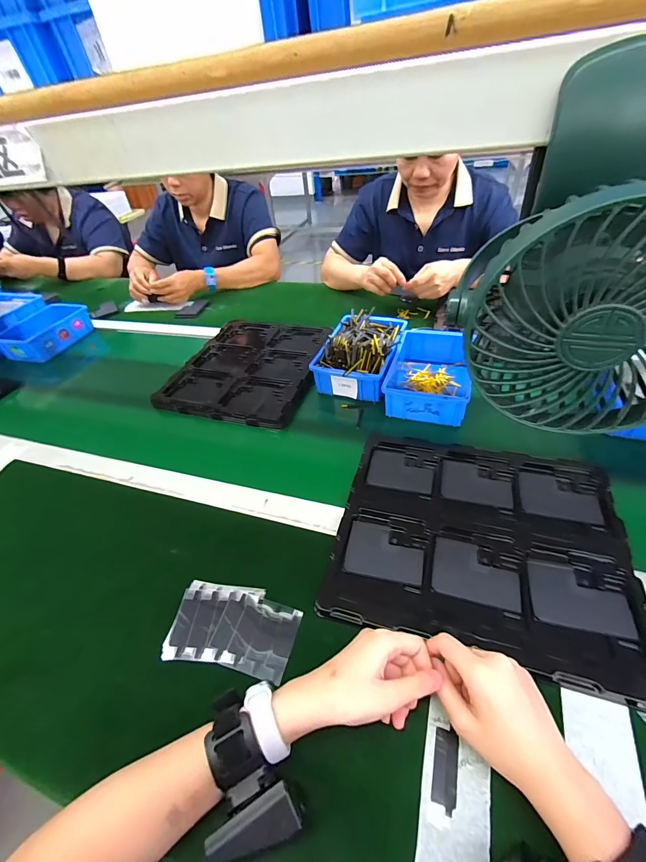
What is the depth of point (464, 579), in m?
0.431
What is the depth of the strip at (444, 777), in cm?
30.1
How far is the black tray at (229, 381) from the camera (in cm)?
75.7
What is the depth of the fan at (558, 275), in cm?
17.8
